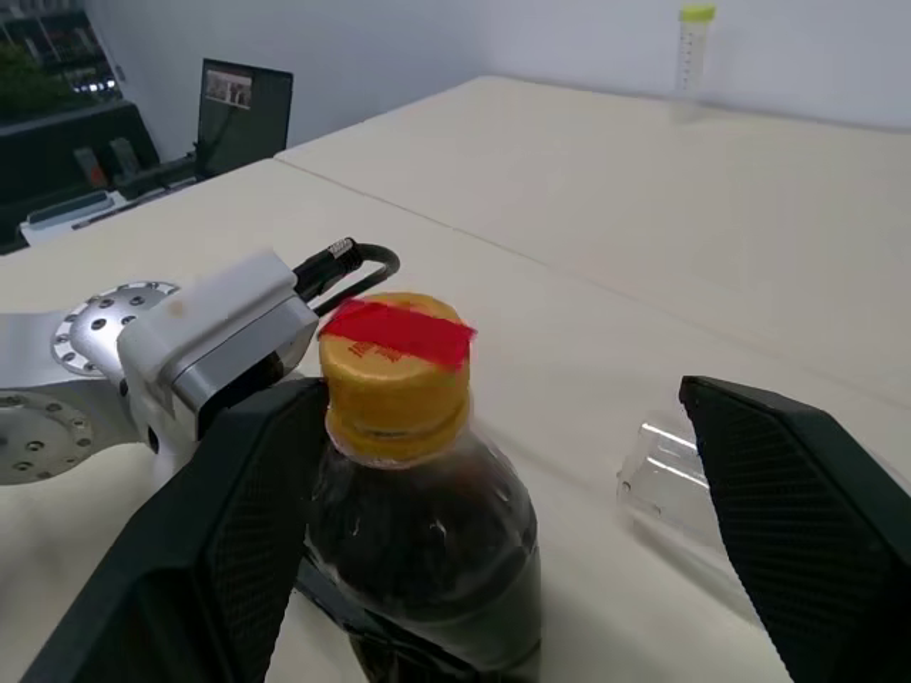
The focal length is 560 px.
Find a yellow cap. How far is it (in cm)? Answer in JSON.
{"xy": [395, 373], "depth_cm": 9.1}
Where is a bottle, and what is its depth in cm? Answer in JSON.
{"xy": [420, 534], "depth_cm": 11.1}
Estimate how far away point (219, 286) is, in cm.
13.9
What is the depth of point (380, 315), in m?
0.104
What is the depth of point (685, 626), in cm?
20.6
